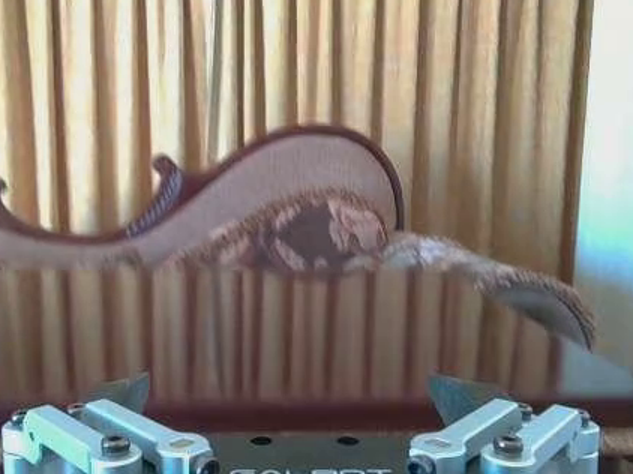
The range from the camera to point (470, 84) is 262 cm.
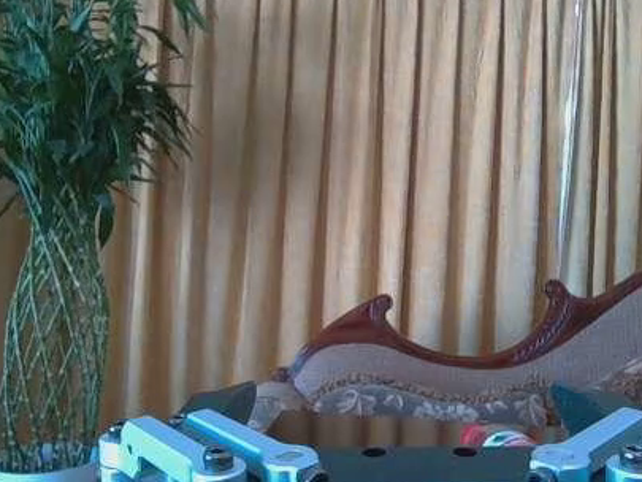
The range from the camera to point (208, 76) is 268 cm.
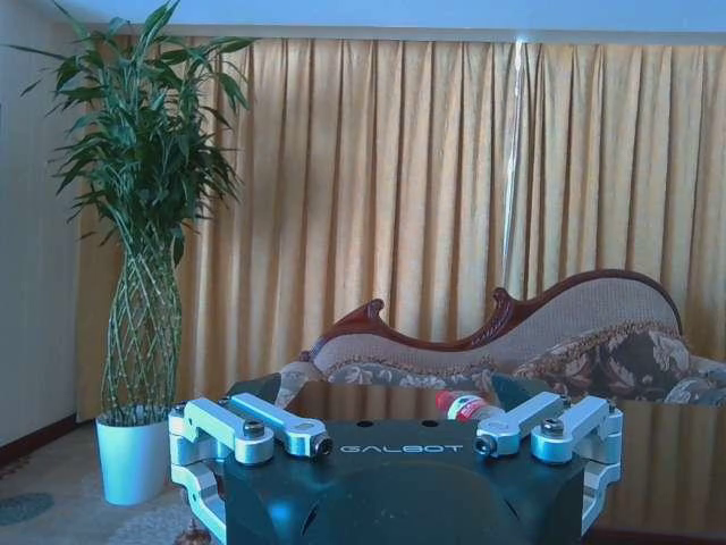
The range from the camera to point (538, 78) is 254 cm.
